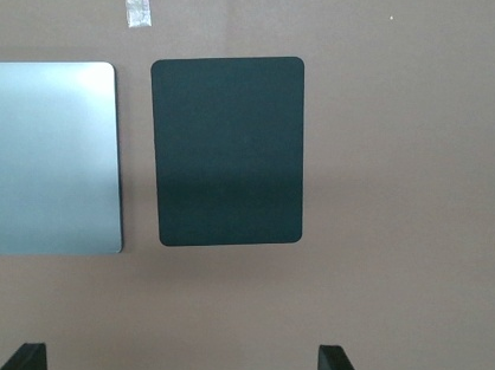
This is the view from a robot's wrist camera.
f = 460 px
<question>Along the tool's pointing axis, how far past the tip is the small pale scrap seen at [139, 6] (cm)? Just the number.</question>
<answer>32.7</answer>
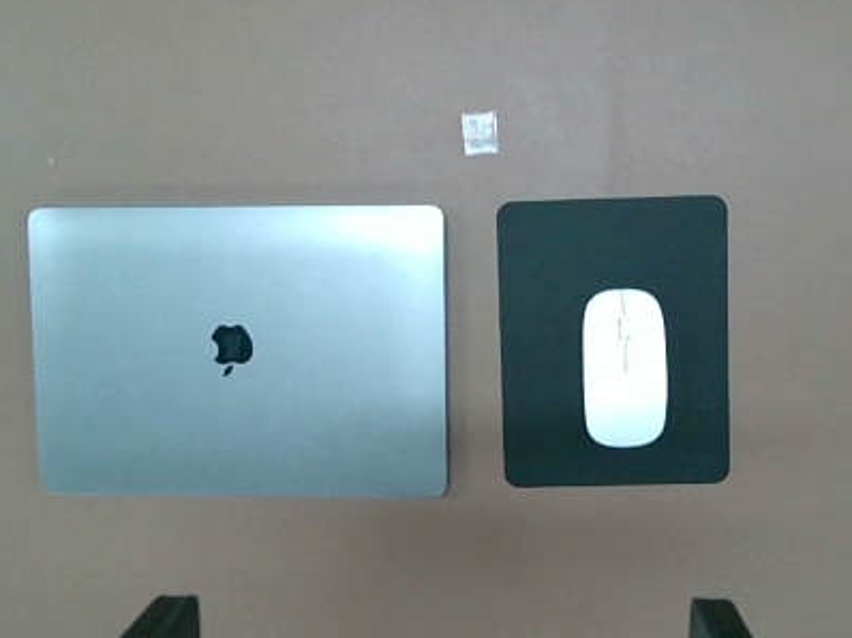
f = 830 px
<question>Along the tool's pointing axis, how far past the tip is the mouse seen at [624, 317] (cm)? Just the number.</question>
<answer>43.3</answer>
